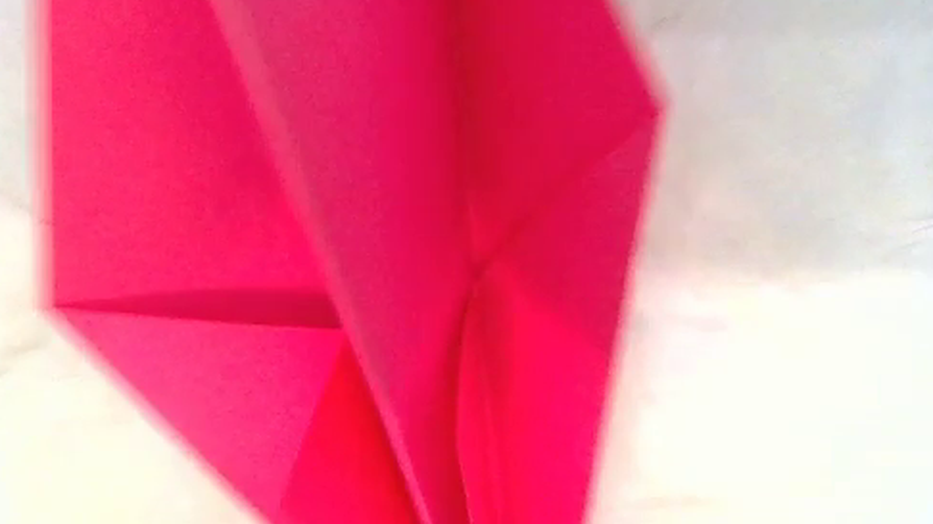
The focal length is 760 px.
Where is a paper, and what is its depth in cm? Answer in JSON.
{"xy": [354, 112], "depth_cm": 10.8}
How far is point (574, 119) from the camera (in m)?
0.123
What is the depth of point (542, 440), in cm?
13.0
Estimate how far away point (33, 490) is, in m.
0.168
